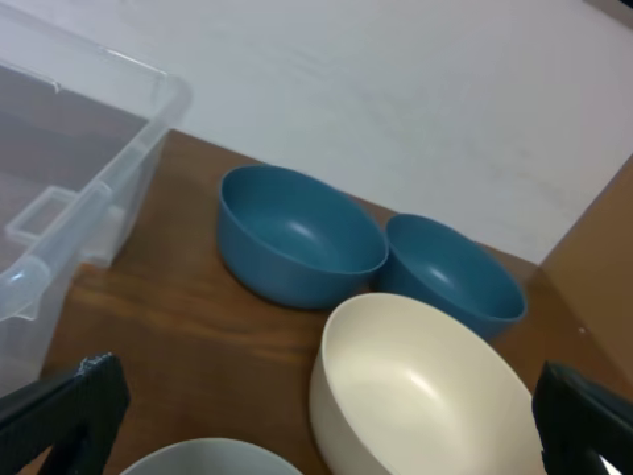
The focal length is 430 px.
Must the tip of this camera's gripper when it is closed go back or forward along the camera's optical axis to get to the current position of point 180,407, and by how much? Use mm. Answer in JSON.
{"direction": "forward", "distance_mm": 173}

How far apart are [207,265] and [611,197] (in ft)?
2.005

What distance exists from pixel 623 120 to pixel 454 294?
0.379m

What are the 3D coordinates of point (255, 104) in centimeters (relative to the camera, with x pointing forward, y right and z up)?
(56.0, -8.0, 17.3)

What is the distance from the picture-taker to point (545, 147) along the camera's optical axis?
0.615m

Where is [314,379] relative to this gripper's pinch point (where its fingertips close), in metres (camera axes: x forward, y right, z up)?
(0.173, -0.002, -0.054)

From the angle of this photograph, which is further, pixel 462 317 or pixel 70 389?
pixel 462 317

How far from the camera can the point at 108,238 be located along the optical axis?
0.331m

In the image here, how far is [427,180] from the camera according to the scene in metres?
0.635

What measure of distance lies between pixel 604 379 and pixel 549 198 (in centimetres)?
27.9

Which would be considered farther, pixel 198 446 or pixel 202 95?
pixel 202 95

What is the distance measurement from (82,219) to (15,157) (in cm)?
23.7

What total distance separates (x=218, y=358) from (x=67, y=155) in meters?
0.202

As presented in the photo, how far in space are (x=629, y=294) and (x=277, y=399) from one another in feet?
1.710

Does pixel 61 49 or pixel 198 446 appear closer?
pixel 198 446

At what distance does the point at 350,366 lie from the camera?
1.098ft

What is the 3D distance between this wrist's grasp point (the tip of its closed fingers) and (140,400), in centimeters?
20.8

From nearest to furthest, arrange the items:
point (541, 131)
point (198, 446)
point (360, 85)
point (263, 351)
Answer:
point (198, 446) → point (263, 351) → point (360, 85) → point (541, 131)

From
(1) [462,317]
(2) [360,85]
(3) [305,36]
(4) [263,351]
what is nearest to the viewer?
(4) [263,351]

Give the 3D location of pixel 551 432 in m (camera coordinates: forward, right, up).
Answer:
(0.085, 0.048, -0.039)

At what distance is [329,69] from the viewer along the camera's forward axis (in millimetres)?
538

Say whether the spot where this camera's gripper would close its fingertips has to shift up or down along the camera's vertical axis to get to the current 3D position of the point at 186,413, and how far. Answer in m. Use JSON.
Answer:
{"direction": "down", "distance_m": 0.075}

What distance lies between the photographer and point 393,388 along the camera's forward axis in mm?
349

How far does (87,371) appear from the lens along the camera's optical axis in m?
0.089

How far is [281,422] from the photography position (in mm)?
287

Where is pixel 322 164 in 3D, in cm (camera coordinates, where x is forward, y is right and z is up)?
(61.3, 0.9, 10.5)

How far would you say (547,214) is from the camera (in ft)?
2.220
